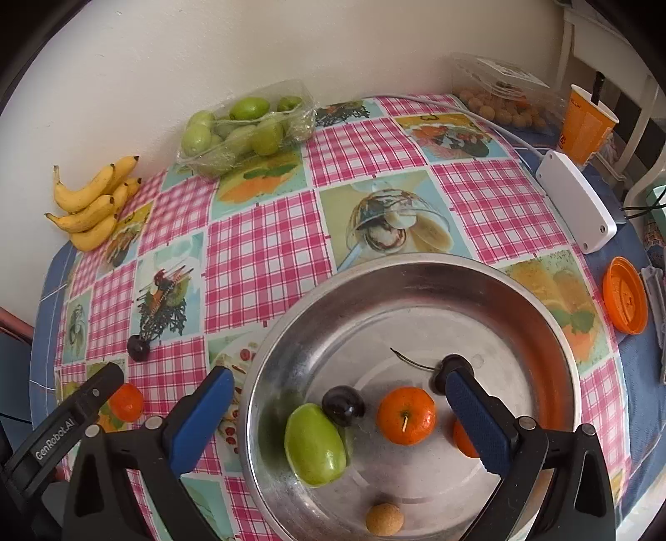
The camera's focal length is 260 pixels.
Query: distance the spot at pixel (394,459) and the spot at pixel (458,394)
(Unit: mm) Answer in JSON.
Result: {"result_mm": 90}
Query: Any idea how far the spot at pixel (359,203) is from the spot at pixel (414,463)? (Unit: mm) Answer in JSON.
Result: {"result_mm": 222}
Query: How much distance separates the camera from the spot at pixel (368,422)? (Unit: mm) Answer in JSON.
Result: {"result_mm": 160}
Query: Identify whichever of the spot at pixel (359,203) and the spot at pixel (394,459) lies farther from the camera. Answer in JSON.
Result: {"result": "spot at pixel (359,203)"}
